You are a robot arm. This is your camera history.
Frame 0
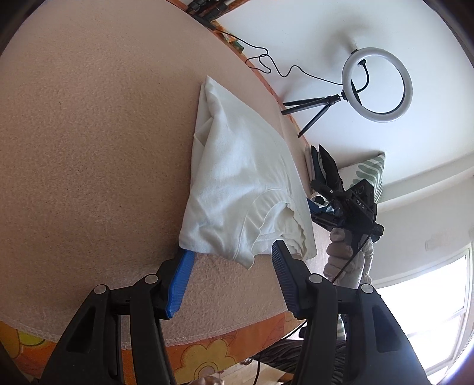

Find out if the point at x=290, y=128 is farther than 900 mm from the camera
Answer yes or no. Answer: No.
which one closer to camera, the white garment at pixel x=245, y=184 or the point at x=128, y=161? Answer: The point at x=128, y=161.
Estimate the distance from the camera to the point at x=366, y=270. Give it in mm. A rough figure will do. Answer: 265 mm.
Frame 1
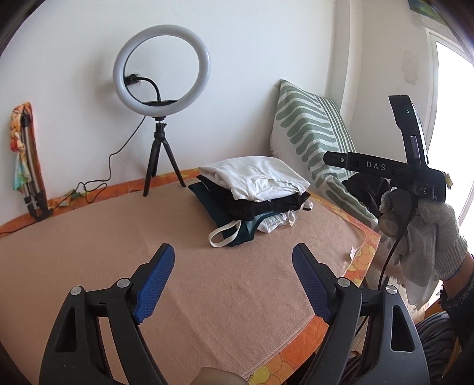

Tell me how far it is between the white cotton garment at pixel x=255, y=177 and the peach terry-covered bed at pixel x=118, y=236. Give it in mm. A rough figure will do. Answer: 339 mm.
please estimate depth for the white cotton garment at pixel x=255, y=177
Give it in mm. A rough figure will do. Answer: 420 mm.
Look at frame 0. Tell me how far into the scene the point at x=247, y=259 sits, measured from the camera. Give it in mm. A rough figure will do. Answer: 122 mm.
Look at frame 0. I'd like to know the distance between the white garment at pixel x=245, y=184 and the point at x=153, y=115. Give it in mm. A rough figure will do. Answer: 95 mm.
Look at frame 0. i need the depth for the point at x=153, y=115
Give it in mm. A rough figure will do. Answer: 127 mm.
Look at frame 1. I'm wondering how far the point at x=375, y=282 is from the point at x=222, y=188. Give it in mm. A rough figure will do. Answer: 982 mm.
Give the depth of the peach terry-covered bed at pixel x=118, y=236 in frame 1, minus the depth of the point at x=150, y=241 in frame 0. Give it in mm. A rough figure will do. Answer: 230 mm.
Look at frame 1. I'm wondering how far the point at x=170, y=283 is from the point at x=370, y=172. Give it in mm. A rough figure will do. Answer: 324 mm.
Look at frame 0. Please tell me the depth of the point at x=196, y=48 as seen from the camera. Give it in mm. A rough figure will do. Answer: 211 mm.
